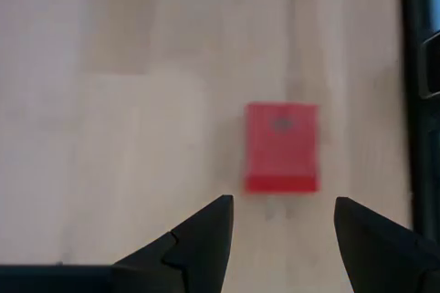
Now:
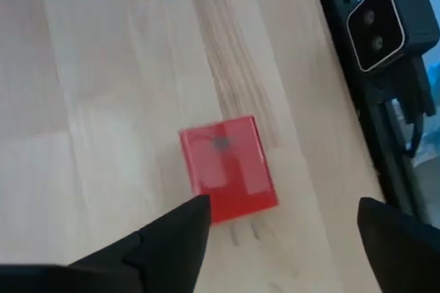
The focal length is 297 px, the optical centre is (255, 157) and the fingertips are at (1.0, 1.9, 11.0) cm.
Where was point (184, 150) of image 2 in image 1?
[247, 122]
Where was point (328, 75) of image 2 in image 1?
[390, 92]
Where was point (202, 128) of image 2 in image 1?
[268, 108]
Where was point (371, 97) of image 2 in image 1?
[425, 123]
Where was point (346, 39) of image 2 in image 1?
[417, 62]
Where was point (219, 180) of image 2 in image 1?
[271, 155]
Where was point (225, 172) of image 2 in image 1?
[277, 150]
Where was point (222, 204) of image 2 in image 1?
[268, 177]
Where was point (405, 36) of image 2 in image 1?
out of view
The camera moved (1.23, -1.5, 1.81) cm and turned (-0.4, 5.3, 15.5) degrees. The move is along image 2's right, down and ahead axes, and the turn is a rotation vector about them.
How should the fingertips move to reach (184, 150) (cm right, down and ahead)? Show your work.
Match in image 1: (247, 122)
Lens distortion: small
Corrected for the turn = (247, 122) rotated by (0.4, -5.3, -15.5) degrees = (210, 127)
Parallax in x = 210 - 184 = 26 px
Pixels from centre = 210 - 255 = -45 px
Depth = (focal length * move right - pixels from centre * move ahead) / parallax = (297 * 1.23 - (-45) * 1.81) / 26 = (365.31 - (-81.45)) / 26 = 446.76 / 26 = 17.2 cm
Right of the camera = (x - centre x) * depth / focal length = (184 - 255) * 17.2 / 297 = -4.1 cm
Down from the camera = (y - centre y) * depth / focal length = (150 - 157) * 17.2 / 297 = -0.4 cm
From the fingertips = (right, down, depth) - fingertips = (-4.1, -0.4, 17.2) - (1.0, 1.9, 11.0) = (-5.1, -2.3, 6.2) cm
If I closed now, would that point be between the fingertips? no
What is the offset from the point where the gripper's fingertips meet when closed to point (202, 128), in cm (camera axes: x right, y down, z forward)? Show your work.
Match in image 1: (268, 108)
Lens distortion: small
Corrected for the turn = (268, 108) rotated by (0.4, -5.3, -15.5) degrees = (227, 108)
Parallax in x = 227 - 202 = 25 px
Pixels from centre = 227 - 255 = -28 px
Depth = (focal length * move right - pixels from centre * move ahead) / parallax = (297 * 1.23 - (-28) * 1.81) / 25 = (365.31 - (-50.68)) / 25 = 415.99 / 25 = 16.6 cm
Right of the camera = (x - centre x) * depth / focal length = (202 - 255) * 16.6 / 297 = -3.0 cm
Down from the camera = (y - centre y) * depth / focal length = (128 - 157) * 16.6 / 297 = -1.6 cm
From the fingertips = (right, down, depth) - fingertips = (-3.0, -1.6, 16.6) - (1.0, 1.9, 11.0) = (-4.0, -3.5, 5.6) cm
If I closed now, would that point be between the fingertips? no
